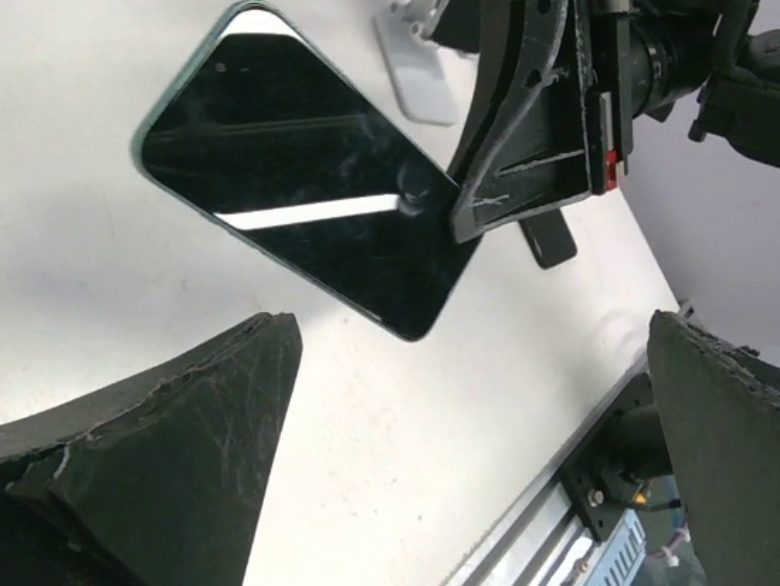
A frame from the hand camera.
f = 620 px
The Euclidean distance from the gripper fingertips to the phone at [265, 142] is 0.110 meters.
